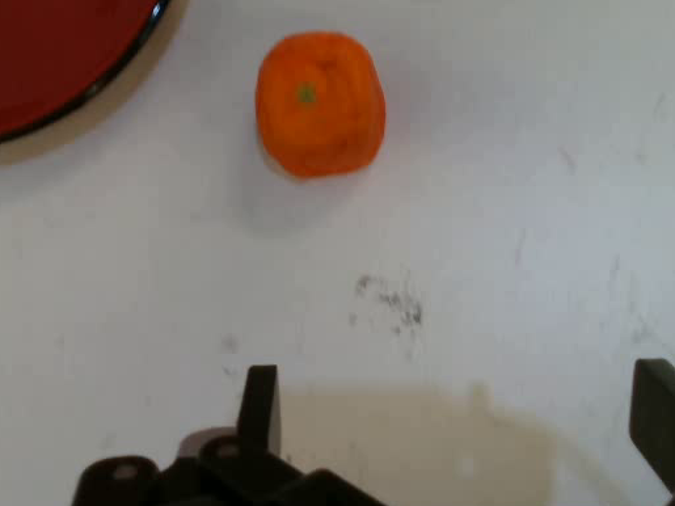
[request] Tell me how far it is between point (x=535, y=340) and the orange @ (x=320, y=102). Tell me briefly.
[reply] roughly 5.7 inches
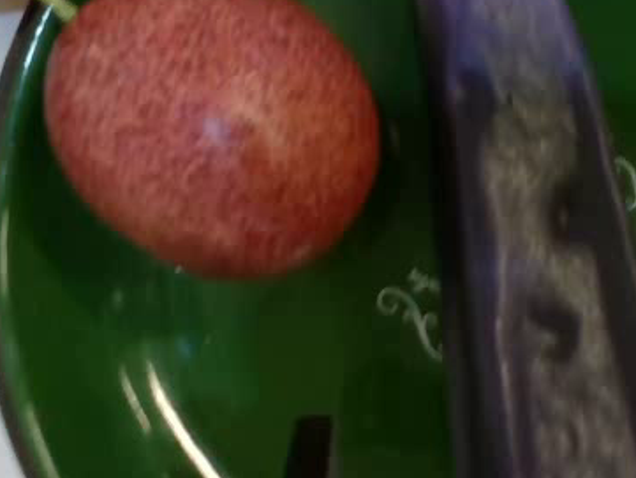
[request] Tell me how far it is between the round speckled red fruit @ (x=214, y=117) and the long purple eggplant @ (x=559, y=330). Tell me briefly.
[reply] roughly 2.9 inches
